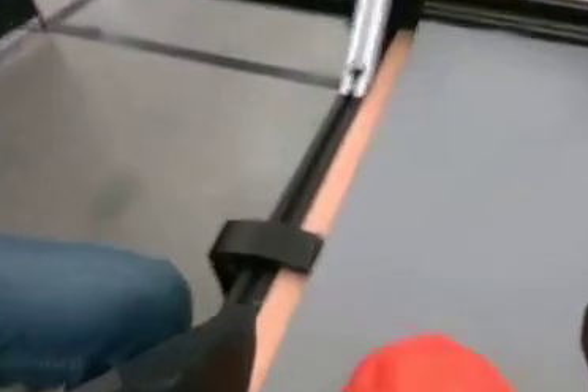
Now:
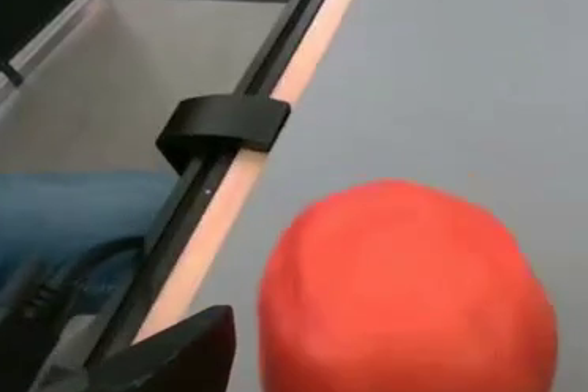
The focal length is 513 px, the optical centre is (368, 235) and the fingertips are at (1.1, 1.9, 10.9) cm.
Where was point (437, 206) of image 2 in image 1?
[473, 362]
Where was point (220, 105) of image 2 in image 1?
[259, 229]
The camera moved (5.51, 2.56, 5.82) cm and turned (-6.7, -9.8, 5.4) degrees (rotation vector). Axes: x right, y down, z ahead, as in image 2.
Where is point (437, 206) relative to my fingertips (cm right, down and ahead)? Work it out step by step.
Match in image 1: (473, 362)
Lens distortion: small
With the camera's turn undone = (473, 362) rotated by (6.7, 9.8, -5.4) degrees = (575, 290)
Shift in x = 575 - 437 = 138 px
Pixels from centre = 575 - 368 = 207 px
Depth = (focal length * move right - pixels from centre * move ahead) / shift = (513 * 5.51 - 207 * 5.82) / 138 = (2826.63 - 1204.74) / 138 = 1621.89 / 138 = 11.8 cm
Right of the camera = (x - centre x) * depth / focal length = (437 - 368) * 11.8 / 513 = 1.6 cm
Down from the camera = (y - centre y) * depth / focal length = (206 - 235) * 11.8 / 513 = -0.7 cm
Offset = (right, down, depth) - fingertips = (1.6, -0.7, 11.8) - (1.1, 1.9, 10.9) = (0.5, -2.6, 0.9) cm
Is that point where the fingertips would close? no
